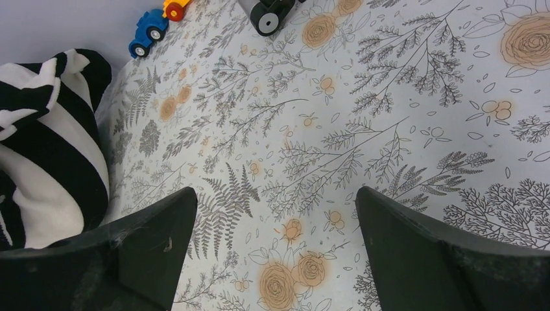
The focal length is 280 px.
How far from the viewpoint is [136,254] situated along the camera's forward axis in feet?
0.286

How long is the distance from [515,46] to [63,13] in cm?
61.6

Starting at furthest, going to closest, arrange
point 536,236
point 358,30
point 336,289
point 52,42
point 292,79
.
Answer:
point 52,42
point 292,79
point 358,30
point 336,289
point 536,236

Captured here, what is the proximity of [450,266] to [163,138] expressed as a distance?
1.387 feet

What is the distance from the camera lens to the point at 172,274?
115 millimetres

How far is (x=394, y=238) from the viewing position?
3.99 inches

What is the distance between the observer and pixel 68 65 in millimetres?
444

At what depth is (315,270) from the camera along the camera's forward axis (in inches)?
9.69

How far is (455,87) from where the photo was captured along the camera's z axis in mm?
212

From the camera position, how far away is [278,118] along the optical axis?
12.04 inches

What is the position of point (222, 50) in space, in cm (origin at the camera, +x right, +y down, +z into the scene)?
(-7.6, -15.0, 38.9)

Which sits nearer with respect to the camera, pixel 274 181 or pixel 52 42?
pixel 274 181

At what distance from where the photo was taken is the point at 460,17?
0.724ft

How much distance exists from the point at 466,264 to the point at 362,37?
9.90 inches

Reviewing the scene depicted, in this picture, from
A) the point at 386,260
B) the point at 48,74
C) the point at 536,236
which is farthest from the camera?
the point at 48,74

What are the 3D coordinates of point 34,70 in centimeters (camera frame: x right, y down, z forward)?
(-39.9, -14.5, 45.5)

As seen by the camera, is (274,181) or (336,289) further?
(274,181)

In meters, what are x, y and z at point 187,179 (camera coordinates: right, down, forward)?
(-0.121, 0.027, 0.374)

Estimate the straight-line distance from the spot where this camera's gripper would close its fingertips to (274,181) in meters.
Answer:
0.142

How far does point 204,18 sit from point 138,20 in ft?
0.550

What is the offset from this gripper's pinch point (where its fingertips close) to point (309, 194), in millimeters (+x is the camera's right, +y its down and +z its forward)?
(30, 16, 116)

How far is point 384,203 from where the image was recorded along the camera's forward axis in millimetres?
113

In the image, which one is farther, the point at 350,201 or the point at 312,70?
the point at 312,70

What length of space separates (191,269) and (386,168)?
25.2cm

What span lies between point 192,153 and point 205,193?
0.206 ft

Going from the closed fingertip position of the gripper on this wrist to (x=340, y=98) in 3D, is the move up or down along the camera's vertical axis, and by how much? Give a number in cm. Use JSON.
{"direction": "up", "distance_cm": 7.5}

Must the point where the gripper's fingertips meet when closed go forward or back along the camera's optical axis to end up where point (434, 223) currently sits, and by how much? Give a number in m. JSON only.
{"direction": "back", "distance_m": 0.055}
